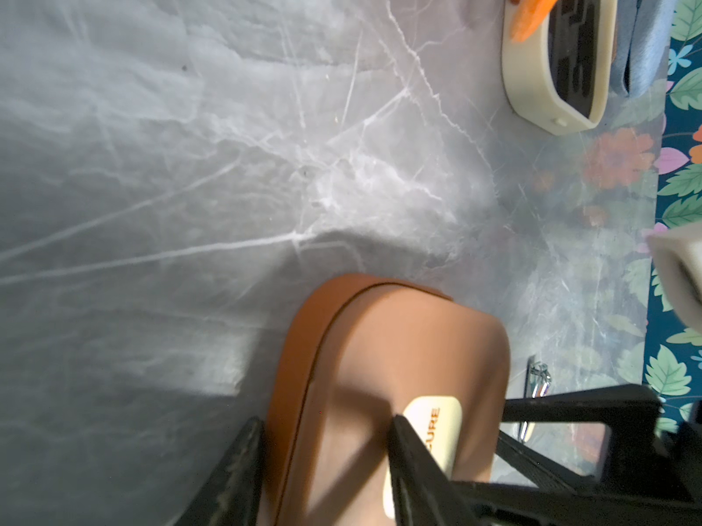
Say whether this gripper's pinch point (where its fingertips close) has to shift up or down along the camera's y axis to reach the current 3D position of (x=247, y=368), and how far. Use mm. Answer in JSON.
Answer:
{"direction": "up", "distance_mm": 23}

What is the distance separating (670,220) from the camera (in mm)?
444

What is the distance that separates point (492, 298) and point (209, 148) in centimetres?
15.0

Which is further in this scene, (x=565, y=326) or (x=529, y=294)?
(x=565, y=326)

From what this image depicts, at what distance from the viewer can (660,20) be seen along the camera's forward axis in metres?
0.252

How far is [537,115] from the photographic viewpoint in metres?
0.165

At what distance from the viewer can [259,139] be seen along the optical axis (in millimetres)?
80

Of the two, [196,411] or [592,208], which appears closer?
[196,411]

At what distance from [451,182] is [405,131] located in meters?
0.033

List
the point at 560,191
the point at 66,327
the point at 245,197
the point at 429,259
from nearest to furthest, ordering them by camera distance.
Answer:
1. the point at 66,327
2. the point at 245,197
3. the point at 429,259
4. the point at 560,191

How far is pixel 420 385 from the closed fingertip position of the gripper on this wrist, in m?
0.032

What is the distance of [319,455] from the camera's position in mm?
74

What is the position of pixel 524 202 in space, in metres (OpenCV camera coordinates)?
(0.097, -0.032, 0.173)

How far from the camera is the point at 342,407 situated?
0.077 meters

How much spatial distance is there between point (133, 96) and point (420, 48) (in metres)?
0.099

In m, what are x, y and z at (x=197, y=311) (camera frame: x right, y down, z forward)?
(-0.039, 0.012, 0.072)

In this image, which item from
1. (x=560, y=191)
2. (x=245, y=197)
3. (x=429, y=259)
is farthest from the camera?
(x=560, y=191)

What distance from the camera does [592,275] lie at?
0.258 meters

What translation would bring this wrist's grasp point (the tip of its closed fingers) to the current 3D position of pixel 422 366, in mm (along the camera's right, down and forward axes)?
(30, -19, 3)

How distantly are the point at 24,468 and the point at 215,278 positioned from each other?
0.166ft

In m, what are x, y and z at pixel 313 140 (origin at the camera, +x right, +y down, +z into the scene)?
(-0.012, -0.035, 0.089)

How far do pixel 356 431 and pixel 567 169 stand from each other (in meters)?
0.215

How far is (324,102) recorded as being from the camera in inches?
3.56

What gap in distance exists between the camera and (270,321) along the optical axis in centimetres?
8.4

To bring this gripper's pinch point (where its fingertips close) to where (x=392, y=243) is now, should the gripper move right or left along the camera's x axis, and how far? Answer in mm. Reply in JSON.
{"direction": "right", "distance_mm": 22}

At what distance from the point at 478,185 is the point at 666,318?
0.533 m

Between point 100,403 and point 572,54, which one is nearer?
point 100,403
